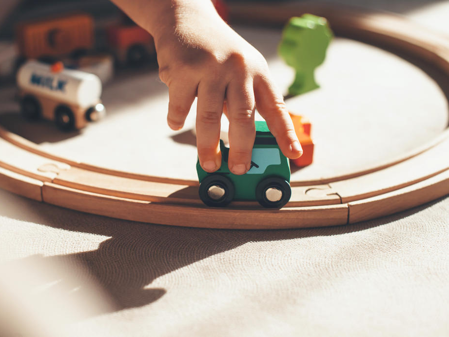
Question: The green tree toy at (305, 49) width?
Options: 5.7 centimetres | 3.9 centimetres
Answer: 3.9 centimetres

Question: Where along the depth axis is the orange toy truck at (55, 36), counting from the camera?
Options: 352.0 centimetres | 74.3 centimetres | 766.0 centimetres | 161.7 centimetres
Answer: 74.3 centimetres

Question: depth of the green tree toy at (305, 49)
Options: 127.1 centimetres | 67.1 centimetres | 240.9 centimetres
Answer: 67.1 centimetres

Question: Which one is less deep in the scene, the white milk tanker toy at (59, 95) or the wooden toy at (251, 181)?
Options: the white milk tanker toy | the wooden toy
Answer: the wooden toy

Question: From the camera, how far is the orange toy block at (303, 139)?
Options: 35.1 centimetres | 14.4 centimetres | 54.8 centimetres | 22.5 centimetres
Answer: 54.8 centimetres

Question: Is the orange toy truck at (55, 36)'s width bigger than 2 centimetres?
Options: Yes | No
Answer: Yes

